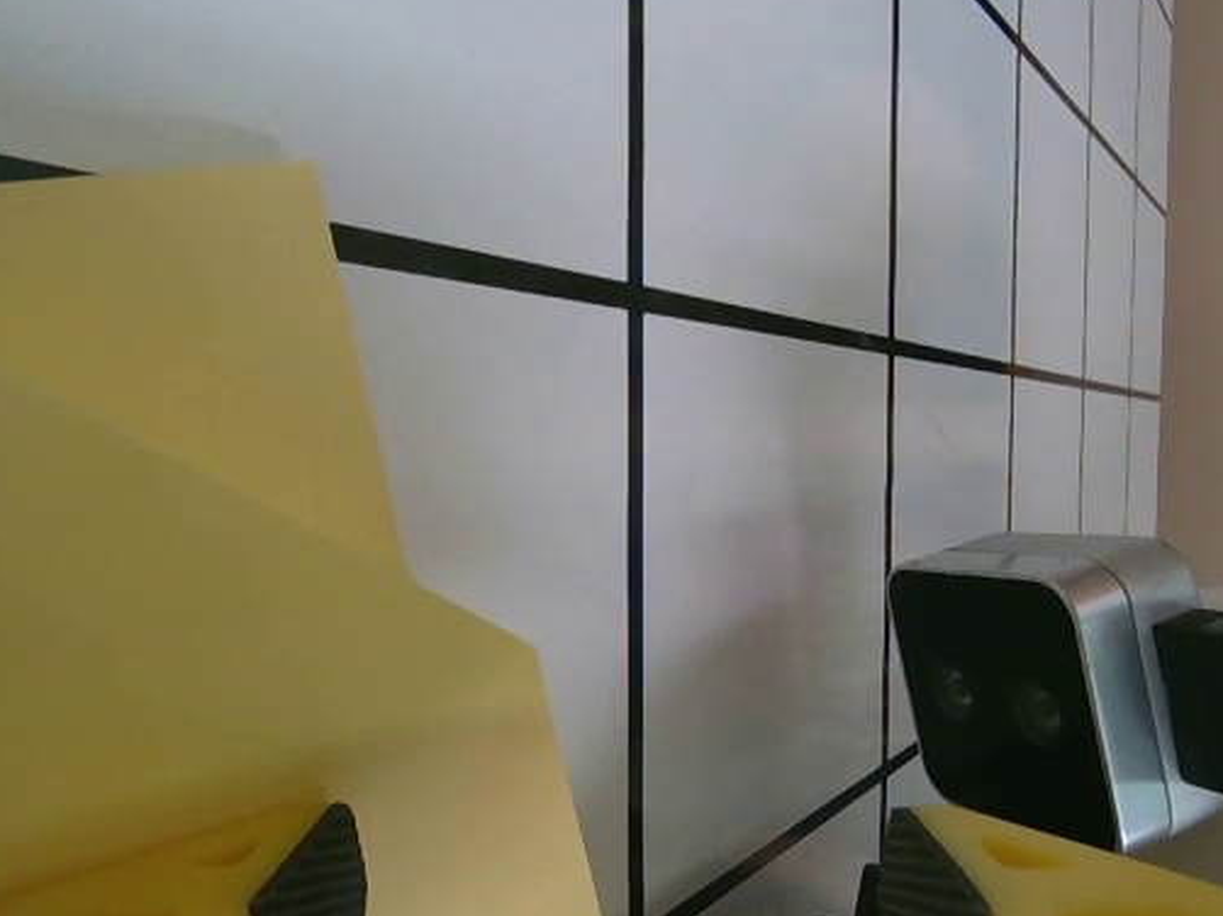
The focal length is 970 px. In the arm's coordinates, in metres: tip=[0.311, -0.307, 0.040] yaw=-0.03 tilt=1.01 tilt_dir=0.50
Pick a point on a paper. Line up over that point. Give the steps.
Paper: at (125, 517)
Spot straight below the gripper: (480, 809)
Offset right in the image ≈ -0.036 m
Offset up in the image ≈ 0.033 m
Image right, in the arm's axes = (cos(yaw), sin(yaw)) = (cos(-0.03), sin(-0.03)) = (1.000, -0.030)
Image up, in the arm's axes = (-sin(yaw), cos(yaw)) = (0.030, 1.000)
Move = offset right · image right + offset up · image up = -0.036 · (1.000, -0.030) + 0.033 · (0.030, 1.000) = (-0.035, 0.034) m
Target = tip + move = (0.311, -0.307) + (-0.035, 0.034) = (0.276, -0.273) m
Length of the move = √((-0.035)² + 0.034²) = 0.049 m
Lined up to begin with (within 0.02 m)? 0.049 ≥ 0.02, so no
